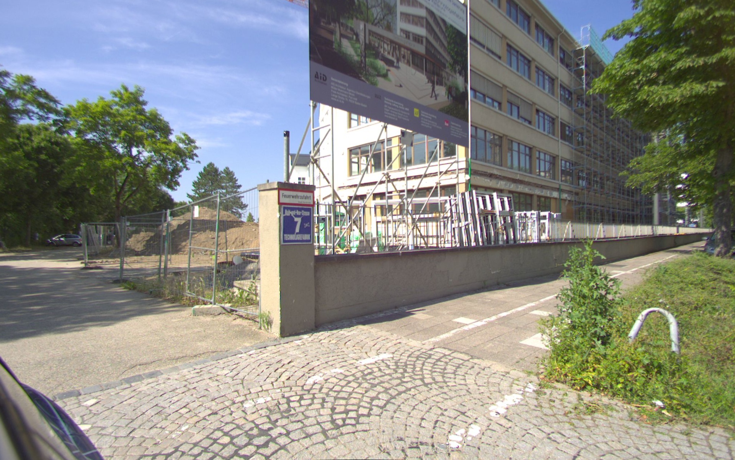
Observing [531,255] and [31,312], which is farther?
[531,255]

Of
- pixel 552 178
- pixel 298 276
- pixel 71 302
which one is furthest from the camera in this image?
pixel 552 178

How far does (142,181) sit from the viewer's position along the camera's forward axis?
2732 cm

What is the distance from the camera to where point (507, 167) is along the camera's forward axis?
30326mm

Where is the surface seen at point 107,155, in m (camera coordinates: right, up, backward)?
(-16.67, 4.68, -25.03)

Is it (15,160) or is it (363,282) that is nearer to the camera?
(363,282)

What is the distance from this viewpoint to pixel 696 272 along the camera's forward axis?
7095 mm

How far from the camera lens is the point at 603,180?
4922cm

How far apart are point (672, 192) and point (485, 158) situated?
1172 centimetres

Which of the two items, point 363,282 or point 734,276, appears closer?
point 363,282

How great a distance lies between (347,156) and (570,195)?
24822 millimetres

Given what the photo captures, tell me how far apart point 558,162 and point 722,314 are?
36.8 meters

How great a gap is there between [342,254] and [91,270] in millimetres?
15576

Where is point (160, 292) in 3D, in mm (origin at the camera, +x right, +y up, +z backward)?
(-4622, -1414, -8763)

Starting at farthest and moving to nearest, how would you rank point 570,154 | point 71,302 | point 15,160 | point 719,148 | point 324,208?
1. point 570,154
2. point 15,160
3. point 719,148
4. point 71,302
5. point 324,208

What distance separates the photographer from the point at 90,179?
85.6 ft

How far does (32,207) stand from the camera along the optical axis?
32438 millimetres

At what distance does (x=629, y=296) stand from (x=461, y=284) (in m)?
4.36

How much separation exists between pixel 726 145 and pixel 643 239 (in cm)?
1422

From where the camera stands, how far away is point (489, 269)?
9.00m

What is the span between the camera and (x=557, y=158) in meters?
38.4

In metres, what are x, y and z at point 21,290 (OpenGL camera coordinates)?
(-8.90, -1.58, -9.98)

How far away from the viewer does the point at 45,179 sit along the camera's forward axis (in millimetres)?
33205
